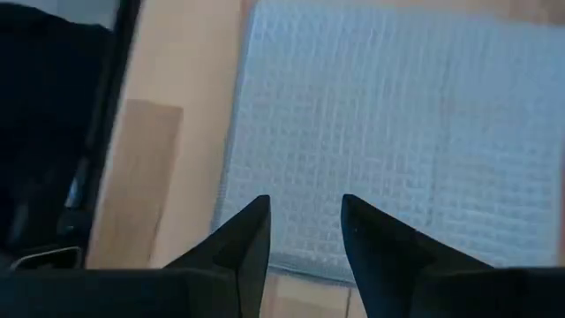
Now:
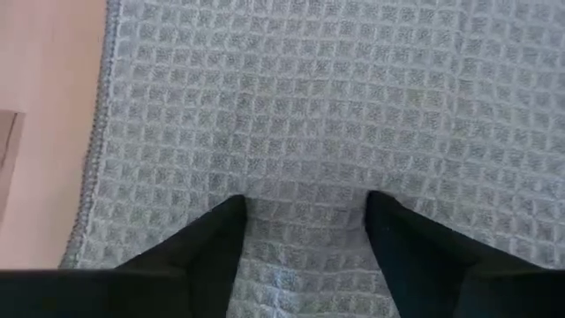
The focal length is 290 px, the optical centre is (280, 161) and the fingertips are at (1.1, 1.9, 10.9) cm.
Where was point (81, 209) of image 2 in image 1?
[222, 182]
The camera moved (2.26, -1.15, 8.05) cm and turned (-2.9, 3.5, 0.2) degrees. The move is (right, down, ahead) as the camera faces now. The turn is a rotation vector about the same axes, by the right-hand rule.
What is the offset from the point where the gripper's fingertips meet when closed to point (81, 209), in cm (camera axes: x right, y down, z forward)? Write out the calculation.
Same point in image 1: (222, 182)
Lens distortion: small
With the camera's turn undone = (222, 182) rotated by (2.9, -3.5, -0.2) degrees = (204, 168)
Disparity in x = 204 − 81 = 123 px
Pixels from centre = 204 − 280 = -76 px
Depth = (focal length × move right − pixels from centre × move ahead) / disparity = (290 × 2.26 − (-76) × 8.05) / 123 = (655.4 − (-611.8)) / 123 = 1267.2 / 123 = 10.3 cm
Right of the camera = (x − centre x) × depth / focal length = (81 − 280) × 10.3 / 290 = -7.1 cm
Down from the camera = (y − centre y) × depth / focal length = (209 − 161) × 10.3 / 290 = 1.7 cm
From the fingertips = (right, down, depth) − fingertips = (-7.1, 1.7, 10.3) − (1.1, 1.9, 10.9) = (-8.2, -0.2, -0.6) cm
Is that point where the fingertips would close? no
